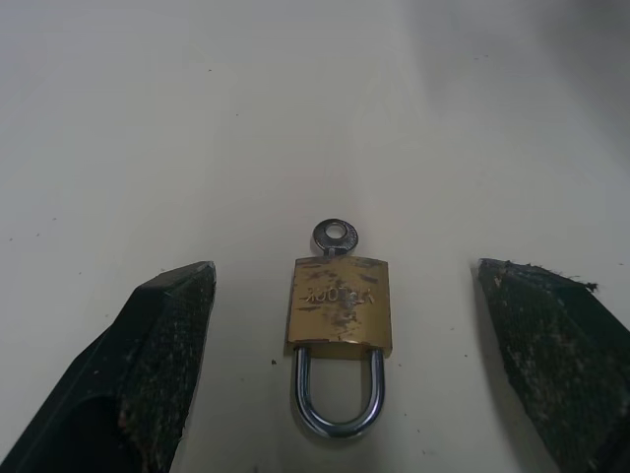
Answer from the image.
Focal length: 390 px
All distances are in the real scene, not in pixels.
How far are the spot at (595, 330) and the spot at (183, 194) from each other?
approx 11.2cm

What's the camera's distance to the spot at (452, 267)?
Depth: 10.7cm.

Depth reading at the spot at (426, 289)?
10.4cm from the camera.

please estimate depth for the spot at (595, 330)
Around 6.3cm.

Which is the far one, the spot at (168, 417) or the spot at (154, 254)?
It would be the spot at (154, 254).

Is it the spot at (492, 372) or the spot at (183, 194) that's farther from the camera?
The spot at (183, 194) lies farther out.

